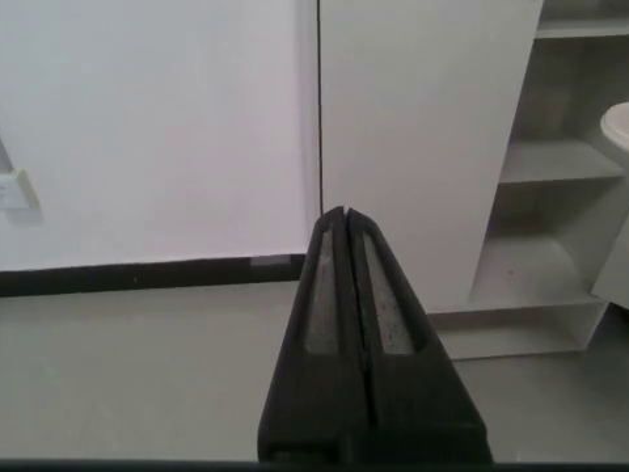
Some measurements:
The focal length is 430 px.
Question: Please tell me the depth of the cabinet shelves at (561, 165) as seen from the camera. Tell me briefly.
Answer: 57.4 centimeters from the camera.

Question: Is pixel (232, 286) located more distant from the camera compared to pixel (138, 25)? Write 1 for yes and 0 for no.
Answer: 1

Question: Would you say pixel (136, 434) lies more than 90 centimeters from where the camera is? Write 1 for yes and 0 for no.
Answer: 0

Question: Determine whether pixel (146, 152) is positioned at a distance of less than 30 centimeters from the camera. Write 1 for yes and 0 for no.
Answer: 0

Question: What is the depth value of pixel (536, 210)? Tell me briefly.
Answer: 74.8 centimeters from the camera.

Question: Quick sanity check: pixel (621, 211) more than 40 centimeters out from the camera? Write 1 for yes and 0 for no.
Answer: 1

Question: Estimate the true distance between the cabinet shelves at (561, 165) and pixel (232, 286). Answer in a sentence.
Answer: I'd say 55.6 centimeters.

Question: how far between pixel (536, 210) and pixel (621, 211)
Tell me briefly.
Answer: About 19.0 centimeters.

